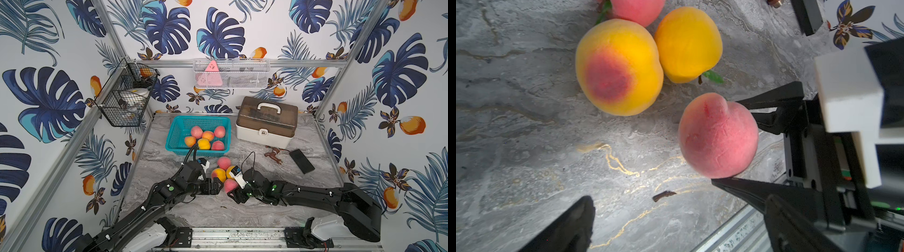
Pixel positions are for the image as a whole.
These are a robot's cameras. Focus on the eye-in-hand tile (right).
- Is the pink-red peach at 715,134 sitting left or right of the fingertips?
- Right.
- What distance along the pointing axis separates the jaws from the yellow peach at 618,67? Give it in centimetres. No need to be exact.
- 7 cm.
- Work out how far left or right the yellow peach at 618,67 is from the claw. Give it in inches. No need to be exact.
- 2 in left.
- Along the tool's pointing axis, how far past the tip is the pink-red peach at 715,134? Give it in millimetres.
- 61 mm.
